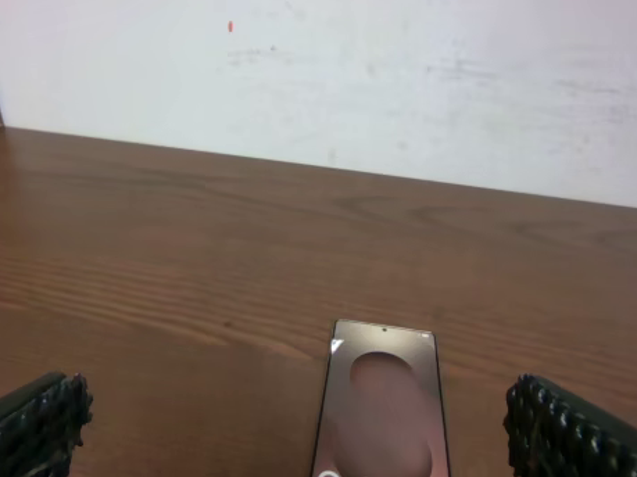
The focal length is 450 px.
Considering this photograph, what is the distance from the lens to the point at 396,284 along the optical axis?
405 mm

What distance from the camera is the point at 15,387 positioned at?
27.3cm

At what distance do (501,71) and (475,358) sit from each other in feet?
1.136

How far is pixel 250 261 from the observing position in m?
0.415

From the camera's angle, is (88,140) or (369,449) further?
(88,140)

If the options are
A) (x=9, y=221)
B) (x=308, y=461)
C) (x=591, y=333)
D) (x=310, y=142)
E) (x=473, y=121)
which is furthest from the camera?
(x=310, y=142)

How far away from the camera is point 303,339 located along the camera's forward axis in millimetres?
337

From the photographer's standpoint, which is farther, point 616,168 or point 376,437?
point 616,168

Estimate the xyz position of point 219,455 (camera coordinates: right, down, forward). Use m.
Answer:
(-0.056, 0.123, 0.252)

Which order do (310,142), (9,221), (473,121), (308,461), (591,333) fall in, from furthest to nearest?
1. (310,142)
2. (473,121)
3. (9,221)
4. (591,333)
5. (308,461)

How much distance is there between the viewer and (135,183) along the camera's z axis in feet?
1.723

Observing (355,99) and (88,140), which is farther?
(88,140)

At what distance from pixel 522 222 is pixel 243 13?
40.6 centimetres

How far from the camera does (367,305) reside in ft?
1.234

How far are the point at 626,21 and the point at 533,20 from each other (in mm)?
92

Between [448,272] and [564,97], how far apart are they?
0.269m

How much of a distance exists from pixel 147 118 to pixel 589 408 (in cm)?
62.8

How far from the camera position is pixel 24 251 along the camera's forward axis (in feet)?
1.292

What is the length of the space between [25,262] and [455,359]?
36.6cm

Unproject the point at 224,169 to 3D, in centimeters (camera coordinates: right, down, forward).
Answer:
(-12.3, -8.9, 58.2)

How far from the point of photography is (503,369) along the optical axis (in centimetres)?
33.0

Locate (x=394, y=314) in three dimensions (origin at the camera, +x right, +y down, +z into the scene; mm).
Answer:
(62, 62, 371)

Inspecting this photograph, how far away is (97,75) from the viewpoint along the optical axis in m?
0.586
